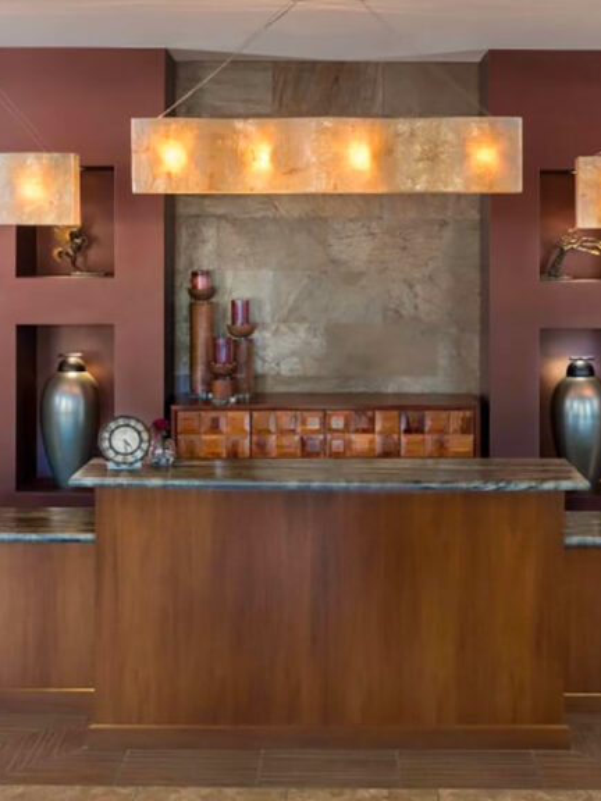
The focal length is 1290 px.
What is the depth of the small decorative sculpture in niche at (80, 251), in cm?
711.7
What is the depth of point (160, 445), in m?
4.465
